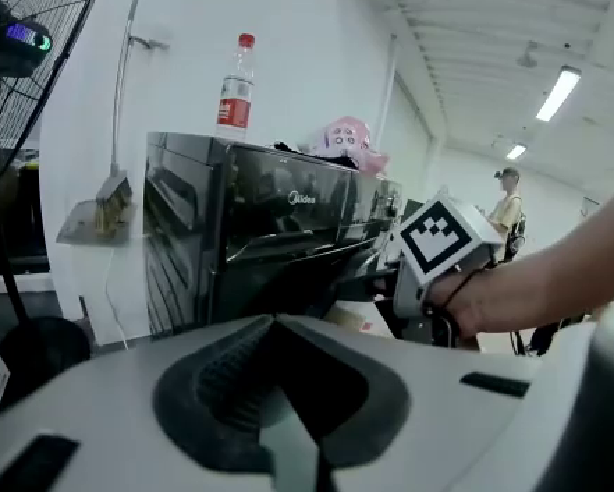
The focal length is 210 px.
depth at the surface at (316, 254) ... 33.1 centimeters
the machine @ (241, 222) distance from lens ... 20.3 centimeters
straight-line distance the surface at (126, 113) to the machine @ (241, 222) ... 75.7 centimeters
